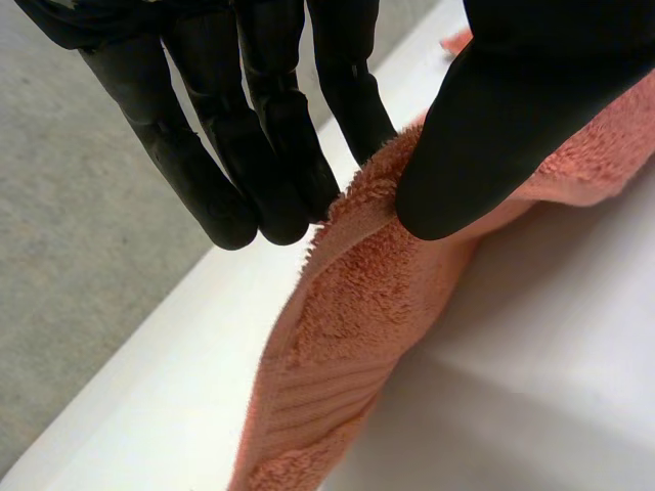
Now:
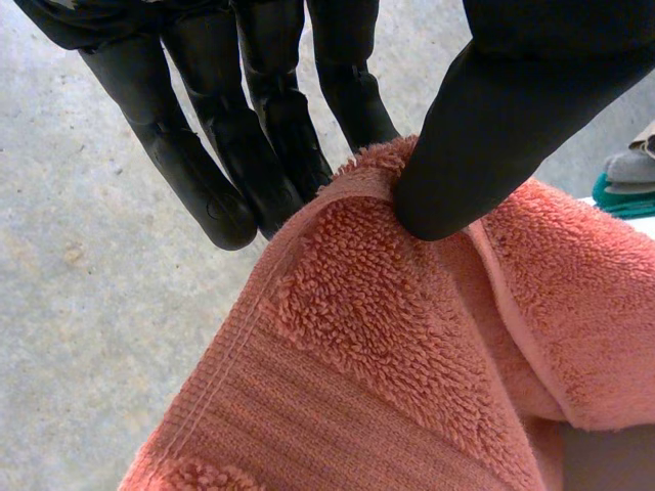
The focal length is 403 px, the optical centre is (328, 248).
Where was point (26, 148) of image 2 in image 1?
out of view
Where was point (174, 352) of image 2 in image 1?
[60, 189]
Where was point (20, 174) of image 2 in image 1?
out of view
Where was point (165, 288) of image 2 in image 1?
[18, 112]
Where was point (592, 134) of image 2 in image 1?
out of view
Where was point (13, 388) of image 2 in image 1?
out of view
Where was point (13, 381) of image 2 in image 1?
out of view
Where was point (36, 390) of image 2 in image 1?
out of view
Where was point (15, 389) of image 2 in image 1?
out of view
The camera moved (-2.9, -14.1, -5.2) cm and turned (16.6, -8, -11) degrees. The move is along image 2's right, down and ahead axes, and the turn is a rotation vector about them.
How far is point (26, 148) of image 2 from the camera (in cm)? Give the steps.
Match in image 1: out of view, so can't triangulate
Depth by eye: about 56.4 cm
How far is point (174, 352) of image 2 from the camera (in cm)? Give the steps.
Match in image 1: (60, 189)
Lens distortion: small
With the camera's turn undone = (60, 189) rotated by (-16.6, 8, 11) degrees = (142, 265)
Shift in y = 265 - 352 = -87 px
Pixels from centre = 265 - 248 = 17 px
Depth = (focal length * move down - pixels from centre * move ahead) / shift = (403 * (-14.1) - 17 * (-5.2)) / (-87) = (-5682.3 - (-88.4)) / (-87) = -5593.9 / (-87) = 64.3 cm
